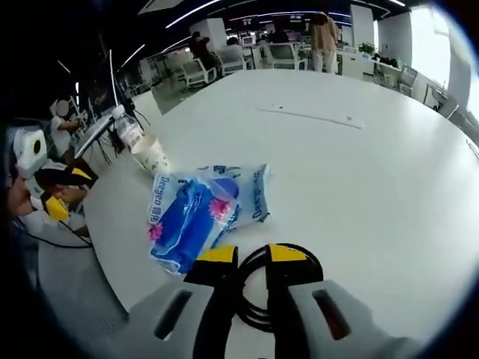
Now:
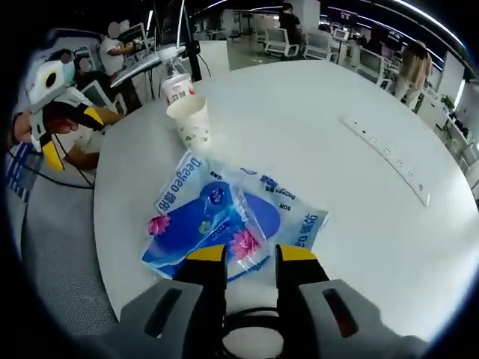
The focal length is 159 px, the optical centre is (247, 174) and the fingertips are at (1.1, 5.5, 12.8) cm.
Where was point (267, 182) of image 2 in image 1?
[218, 169]
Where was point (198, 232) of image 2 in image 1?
[183, 215]
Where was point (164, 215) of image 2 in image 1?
[156, 223]
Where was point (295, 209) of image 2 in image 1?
[244, 173]
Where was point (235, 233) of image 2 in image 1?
[209, 204]
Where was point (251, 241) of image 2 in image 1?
[223, 204]
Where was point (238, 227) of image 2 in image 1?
[209, 199]
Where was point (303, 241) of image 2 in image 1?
[258, 194]
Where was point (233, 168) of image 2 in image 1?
[192, 171]
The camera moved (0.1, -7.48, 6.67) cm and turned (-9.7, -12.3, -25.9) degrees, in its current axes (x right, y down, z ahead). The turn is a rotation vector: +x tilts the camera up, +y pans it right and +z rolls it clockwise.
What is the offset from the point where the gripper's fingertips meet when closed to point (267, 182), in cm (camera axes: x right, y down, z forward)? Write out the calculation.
Same point in image 1: (218, 169)
Lens distortion: small
Without the rotation = (218, 169) rotated by (9.7, 12.3, 25.9) degrees = (262, 138)
Parallax in y = 138 - 182 = -44 px
Pixels from centre = 138 - 174 = -36 px
Depth = (focal length * move down - pixels from centre * move ahead) / parallax = (159 * (-7.48) - (-36) * 6.67) / (-44) = (-1189.32 - (-240.12)) / (-44) = -949.2 / (-44) = 21.6 cm
Right of the camera = (x - centre x) * depth / focal length = (267 - 247) * 21.6 / 159 = 2.7 cm
Down from the camera = (y - centre y) * depth / focal length = (182 - 174) * 21.6 / 159 = 1.1 cm
Offset = (right, down, depth) - fingertips = (2.7, 1.1, 21.6) - (1.1, 5.5, 12.8) = (1.6, -4.4, 8.8) cm
Between the fingers? no
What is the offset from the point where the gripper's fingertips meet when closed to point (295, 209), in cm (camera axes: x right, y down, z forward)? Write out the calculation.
Same point in image 1: (244, 173)
Lens distortion: small
Without the rotation = (244, 173) rotated by (9.7, 12.3, 25.9) degrees = (285, 153)
Parallax in y = 153 - 209 = -56 px
Pixels from centre = 153 - 174 = -21 px
Depth = (focal length * move down - pixels from centre * move ahead) / parallax = (159 * (-7.48) - (-21) * 6.67) / (-56) = (-1189.32 - (-140.07)) / (-56) = -1049.25 / (-56) = 18.7 cm
Right of the camera ~ 6.0 cm
Down from the camera ~ 4.3 cm
Offset = (right, down, depth) - fingertips = (6.0, 4.3, 18.7) - (1.1, 5.5, 12.8) = (4.9, -1.2, 5.9) cm
Between the fingers? no
